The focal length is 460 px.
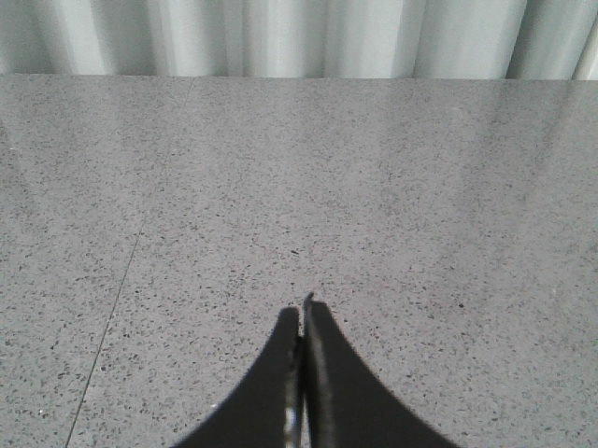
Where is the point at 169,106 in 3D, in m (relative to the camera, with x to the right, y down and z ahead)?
(-0.153, -0.129, 0.558)

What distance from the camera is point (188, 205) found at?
15.85 inches

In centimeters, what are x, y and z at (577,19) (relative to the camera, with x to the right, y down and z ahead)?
(37.7, -26.0, 62.0)

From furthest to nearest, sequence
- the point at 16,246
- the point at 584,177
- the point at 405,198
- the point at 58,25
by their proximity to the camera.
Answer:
the point at 58,25
the point at 584,177
the point at 405,198
the point at 16,246

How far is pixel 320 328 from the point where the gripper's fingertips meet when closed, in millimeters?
19

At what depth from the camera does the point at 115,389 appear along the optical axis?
0.869 feet

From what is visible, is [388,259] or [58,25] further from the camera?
[58,25]

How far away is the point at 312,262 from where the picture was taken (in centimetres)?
35.2

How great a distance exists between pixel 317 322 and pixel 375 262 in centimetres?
25.9

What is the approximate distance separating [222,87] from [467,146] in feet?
1.037

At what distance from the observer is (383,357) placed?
0.944ft

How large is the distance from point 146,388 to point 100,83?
1.521 feet

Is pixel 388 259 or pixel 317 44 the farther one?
pixel 317 44

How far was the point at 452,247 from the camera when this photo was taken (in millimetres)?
371

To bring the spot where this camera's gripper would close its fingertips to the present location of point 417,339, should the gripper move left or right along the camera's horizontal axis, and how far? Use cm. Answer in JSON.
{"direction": "right", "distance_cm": 7.6}

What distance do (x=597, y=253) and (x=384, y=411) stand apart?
37.9 centimetres

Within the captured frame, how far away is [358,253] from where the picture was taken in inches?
14.26

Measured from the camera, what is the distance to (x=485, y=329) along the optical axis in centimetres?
30.8

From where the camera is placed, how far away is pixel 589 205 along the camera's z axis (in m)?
0.423

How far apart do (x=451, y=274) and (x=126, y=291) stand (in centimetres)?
23.7

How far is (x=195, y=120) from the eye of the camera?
0.531 metres

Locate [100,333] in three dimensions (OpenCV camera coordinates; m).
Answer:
(-0.124, 0.077, 0.295)

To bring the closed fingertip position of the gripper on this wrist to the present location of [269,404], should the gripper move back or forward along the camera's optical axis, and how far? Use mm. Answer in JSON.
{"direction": "back", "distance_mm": 44}

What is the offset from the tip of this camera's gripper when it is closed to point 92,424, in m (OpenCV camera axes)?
(-0.112, 0.081, 0.132)

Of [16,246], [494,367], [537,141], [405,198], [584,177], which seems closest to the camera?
[494,367]

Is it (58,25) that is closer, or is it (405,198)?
(405,198)

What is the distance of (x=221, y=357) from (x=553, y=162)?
397 mm
